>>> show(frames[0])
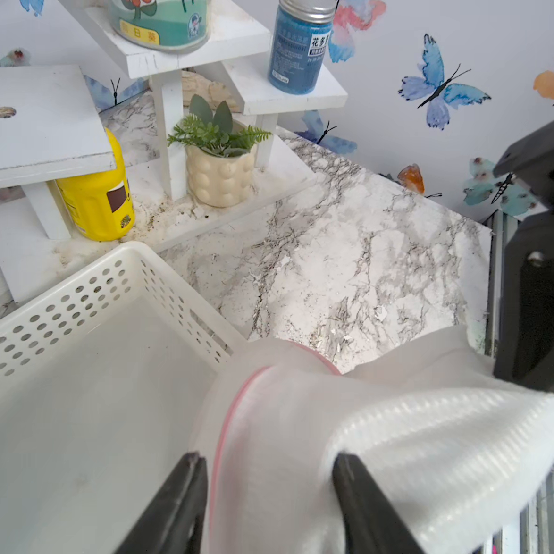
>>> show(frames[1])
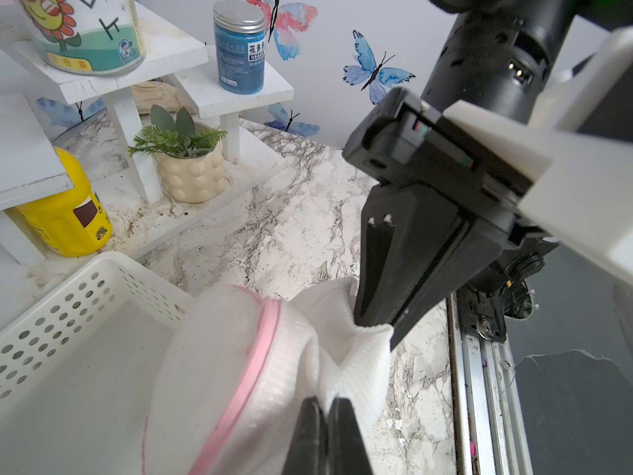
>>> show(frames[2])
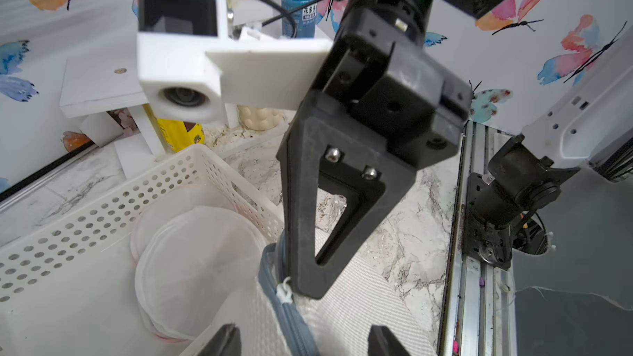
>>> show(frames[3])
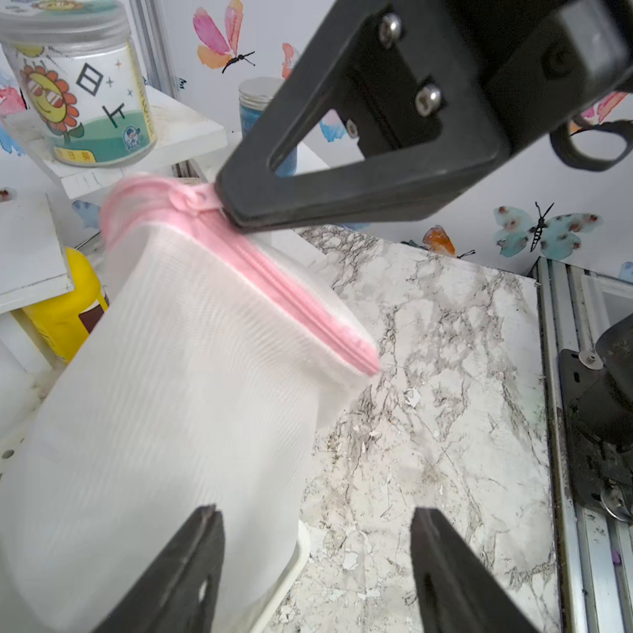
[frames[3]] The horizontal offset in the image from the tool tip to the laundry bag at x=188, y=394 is 3.8 centimeters left.
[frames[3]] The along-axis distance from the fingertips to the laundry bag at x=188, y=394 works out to 2.4 centimeters.
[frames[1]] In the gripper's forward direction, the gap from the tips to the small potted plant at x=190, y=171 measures 36.3 centimeters.
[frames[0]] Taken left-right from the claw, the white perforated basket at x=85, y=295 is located 18.5 centimeters left.
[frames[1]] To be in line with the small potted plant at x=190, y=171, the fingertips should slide 19.3 centimeters left.
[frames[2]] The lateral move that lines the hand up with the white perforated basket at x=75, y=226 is 30.7 centimeters left.
